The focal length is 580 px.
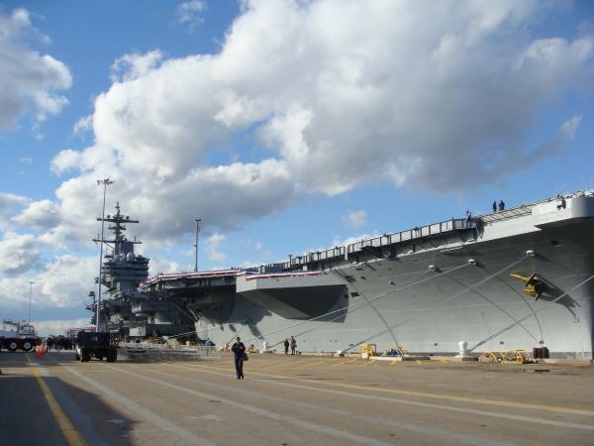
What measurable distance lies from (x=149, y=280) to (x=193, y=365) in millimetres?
19434

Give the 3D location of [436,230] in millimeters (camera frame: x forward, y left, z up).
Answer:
(23578, -5637, -301)

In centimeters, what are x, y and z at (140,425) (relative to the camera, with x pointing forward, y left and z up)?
(808, 218, -281)

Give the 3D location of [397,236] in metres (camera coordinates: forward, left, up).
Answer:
(25.45, -4.40, -0.58)

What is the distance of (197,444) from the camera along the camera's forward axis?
6637 millimetres

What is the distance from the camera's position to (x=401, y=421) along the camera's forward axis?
26.9 feet

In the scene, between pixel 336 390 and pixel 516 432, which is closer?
pixel 516 432

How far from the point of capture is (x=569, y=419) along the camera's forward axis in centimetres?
809

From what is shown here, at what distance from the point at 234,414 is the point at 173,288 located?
3233 cm

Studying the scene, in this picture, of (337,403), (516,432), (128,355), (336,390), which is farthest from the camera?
(128,355)

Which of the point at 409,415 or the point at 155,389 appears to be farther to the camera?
the point at 155,389

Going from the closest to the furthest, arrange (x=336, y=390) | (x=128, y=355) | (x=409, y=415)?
(x=409, y=415)
(x=336, y=390)
(x=128, y=355)

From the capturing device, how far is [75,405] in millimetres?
10586

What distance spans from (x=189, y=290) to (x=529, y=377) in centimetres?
2914

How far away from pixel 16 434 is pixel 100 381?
30.0ft

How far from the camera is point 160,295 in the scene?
44906mm

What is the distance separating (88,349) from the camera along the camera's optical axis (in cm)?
2897

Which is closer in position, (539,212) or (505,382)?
(505,382)

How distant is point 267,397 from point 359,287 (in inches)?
709

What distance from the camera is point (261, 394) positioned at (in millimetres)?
12133

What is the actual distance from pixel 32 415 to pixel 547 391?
388 inches

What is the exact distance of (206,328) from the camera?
4547 cm

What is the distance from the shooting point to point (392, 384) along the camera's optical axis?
1463 cm
